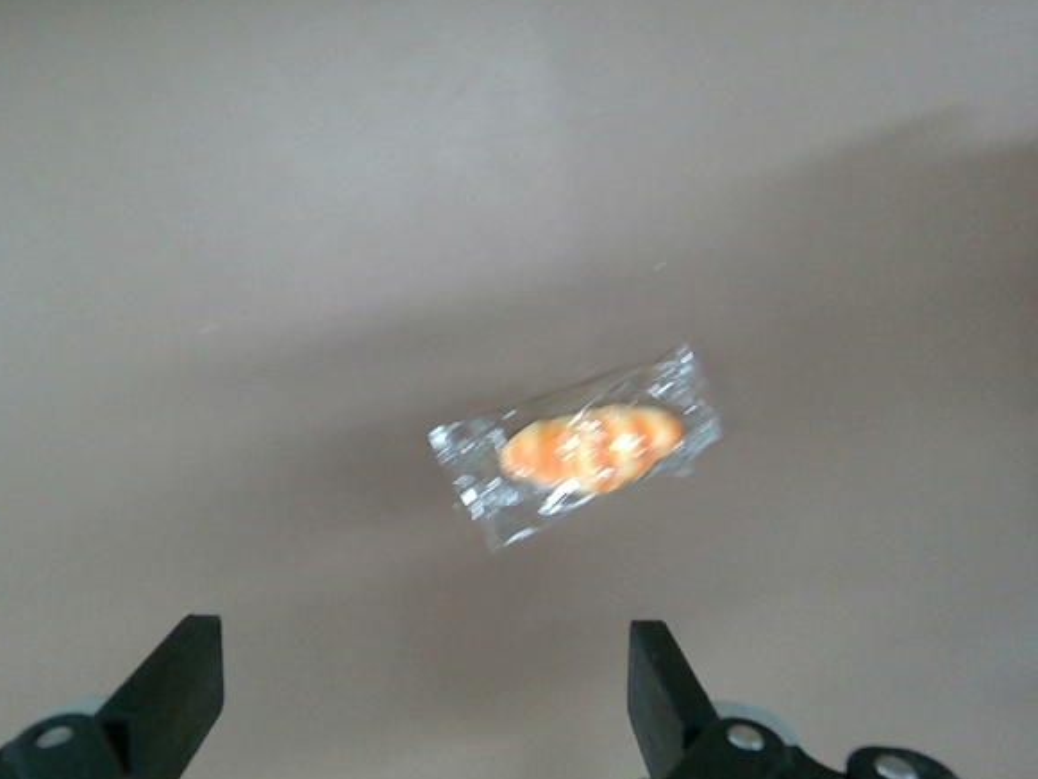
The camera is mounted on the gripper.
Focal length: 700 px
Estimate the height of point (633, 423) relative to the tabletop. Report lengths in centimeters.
It's 1.8 cm up.
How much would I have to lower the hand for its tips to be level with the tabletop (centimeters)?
The drop is 36.0 cm.
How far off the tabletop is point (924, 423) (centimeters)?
Its height is 0.0 cm.
